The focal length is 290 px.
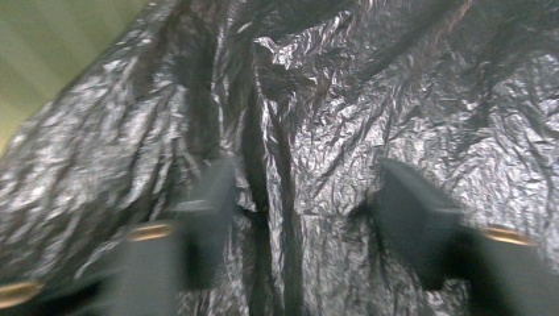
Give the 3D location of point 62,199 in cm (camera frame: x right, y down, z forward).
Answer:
(-8.6, 1.6, 11.4)

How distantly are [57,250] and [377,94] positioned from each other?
0.147 meters

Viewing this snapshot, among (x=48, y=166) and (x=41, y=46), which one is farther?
(x=41, y=46)

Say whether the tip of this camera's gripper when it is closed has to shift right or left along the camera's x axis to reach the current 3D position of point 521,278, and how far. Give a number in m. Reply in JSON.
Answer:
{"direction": "right", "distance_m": 0.034}

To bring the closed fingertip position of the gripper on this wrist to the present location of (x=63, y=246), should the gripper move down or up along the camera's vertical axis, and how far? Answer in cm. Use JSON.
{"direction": "down", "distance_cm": 2.4}

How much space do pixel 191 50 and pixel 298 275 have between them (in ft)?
0.412

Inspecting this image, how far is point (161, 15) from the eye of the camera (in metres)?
0.165

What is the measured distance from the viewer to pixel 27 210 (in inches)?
4.40

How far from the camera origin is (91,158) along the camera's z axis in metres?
0.122

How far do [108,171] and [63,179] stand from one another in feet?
0.059

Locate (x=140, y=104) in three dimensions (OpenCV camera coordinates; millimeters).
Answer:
(-66, -26, 136)

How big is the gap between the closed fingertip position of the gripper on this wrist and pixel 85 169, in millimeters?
91

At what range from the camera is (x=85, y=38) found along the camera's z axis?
0.162m

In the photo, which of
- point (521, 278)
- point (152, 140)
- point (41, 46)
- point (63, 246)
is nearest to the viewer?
point (521, 278)

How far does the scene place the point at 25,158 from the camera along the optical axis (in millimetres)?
123

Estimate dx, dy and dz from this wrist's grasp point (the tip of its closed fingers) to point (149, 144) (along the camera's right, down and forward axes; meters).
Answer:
(-0.065, -0.015, 0.013)

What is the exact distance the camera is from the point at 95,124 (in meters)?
0.130

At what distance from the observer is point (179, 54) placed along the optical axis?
0.152 metres

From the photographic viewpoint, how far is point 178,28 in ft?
0.528

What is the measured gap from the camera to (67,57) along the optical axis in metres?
0.155

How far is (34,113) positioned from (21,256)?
0.223 ft

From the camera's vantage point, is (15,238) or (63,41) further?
(63,41)

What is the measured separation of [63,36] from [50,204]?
0.106 metres

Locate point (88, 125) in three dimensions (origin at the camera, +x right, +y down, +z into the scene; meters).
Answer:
(-0.087, -0.015, 0.130)

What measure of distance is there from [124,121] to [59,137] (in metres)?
0.028

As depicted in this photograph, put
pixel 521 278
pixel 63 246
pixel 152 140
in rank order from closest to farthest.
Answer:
pixel 521 278
pixel 63 246
pixel 152 140

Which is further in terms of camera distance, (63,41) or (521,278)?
(63,41)
